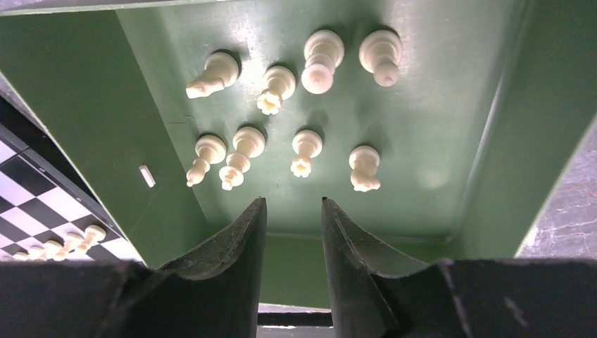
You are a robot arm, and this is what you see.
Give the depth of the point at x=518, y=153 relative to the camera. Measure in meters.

0.133 m

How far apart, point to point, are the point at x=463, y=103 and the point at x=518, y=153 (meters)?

0.036 m

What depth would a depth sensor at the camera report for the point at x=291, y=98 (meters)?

0.168 m

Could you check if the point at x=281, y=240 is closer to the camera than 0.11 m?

no

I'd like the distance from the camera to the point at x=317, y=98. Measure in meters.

0.165 m

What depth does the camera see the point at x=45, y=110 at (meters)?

0.116 m

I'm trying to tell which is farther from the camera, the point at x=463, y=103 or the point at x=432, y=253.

the point at x=432, y=253

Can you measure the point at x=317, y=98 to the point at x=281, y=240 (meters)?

0.124 m

